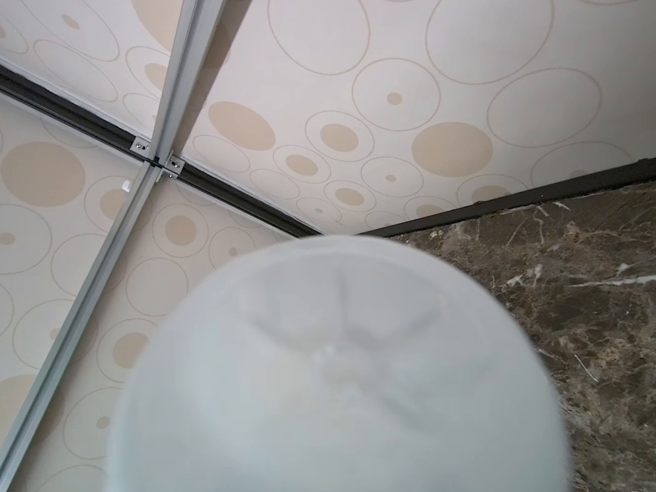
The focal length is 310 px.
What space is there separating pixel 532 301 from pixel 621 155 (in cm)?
18.2

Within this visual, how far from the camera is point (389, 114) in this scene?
1.287 feet

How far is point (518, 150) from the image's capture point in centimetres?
38.4

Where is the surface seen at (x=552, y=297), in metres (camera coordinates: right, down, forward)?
(0.251, 0.054, 0.341)

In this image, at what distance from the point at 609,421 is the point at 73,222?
2.510 ft

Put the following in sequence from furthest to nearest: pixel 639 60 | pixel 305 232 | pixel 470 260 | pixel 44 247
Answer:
pixel 305 232
pixel 44 247
pixel 470 260
pixel 639 60

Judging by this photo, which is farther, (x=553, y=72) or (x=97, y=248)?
(x=97, y=248)

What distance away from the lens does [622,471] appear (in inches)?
9.95

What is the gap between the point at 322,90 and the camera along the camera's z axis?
38.7 centimetres

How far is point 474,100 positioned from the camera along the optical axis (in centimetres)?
34.0

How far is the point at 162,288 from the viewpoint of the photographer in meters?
0.619

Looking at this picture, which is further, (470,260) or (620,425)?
(470,260)

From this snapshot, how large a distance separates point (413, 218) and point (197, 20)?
17.69 inches

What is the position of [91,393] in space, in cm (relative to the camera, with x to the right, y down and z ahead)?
(-39.5, 23.0, 54.1)

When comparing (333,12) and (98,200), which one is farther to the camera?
(98,200)

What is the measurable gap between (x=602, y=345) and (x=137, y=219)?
28.08 inches

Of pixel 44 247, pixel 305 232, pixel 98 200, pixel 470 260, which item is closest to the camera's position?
pixel 470 260

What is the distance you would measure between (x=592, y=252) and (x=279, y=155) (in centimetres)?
45.1

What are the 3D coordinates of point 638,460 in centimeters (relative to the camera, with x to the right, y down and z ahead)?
(25.4, 16.4, 24.7)

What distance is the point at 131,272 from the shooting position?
1.943 feet

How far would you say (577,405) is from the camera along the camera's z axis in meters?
0.291

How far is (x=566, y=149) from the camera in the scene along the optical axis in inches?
14.15

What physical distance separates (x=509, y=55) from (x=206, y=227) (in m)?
0.595
